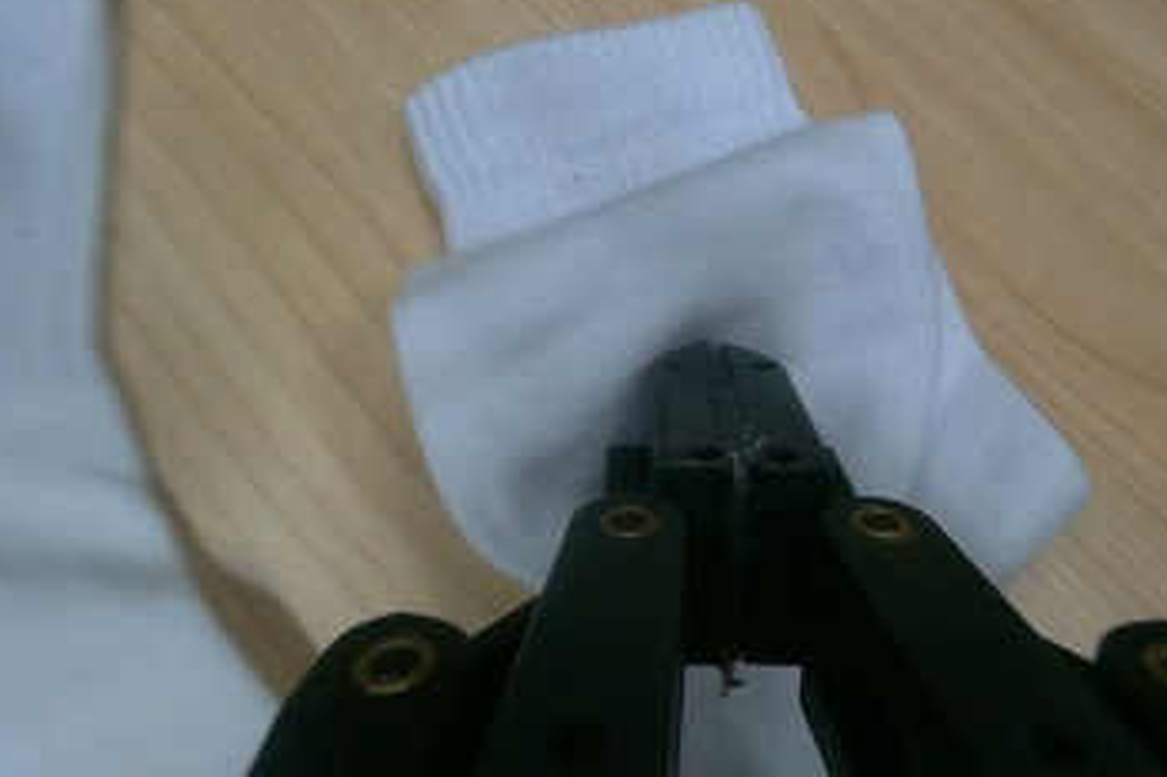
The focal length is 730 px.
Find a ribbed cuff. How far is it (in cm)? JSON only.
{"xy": [601, 118], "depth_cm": 11.6}
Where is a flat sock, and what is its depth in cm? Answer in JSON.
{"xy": [18, 391], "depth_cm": 10.5}
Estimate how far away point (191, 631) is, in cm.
9.7
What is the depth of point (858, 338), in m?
0.118
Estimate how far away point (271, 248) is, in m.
0.121
